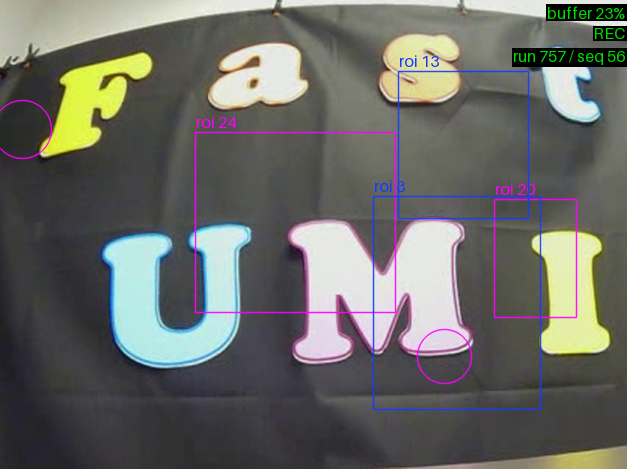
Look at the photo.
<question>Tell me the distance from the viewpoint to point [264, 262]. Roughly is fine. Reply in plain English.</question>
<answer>It's about 997 mm away.</answer>
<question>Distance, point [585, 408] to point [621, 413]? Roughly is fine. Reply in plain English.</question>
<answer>Roughly 86 mm.</answer>
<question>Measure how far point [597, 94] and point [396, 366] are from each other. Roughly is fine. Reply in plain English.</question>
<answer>Best guess: 928 mm.</answer>
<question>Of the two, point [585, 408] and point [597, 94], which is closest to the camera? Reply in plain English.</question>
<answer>The closer one is point [585, 408].</answer>
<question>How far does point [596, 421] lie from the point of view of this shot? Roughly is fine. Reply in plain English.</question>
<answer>Looks like 810 mm.</answer>
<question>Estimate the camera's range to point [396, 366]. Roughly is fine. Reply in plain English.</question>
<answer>Estimated at 901 mm.</answer>
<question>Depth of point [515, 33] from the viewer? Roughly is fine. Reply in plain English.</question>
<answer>I'd say 1188 mm.</answer>
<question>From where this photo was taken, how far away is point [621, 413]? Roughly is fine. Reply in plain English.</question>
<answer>Its depth is about 800 mm.</answer>
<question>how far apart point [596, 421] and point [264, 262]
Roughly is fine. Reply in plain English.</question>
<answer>They're about 781 mm apart.</answer>
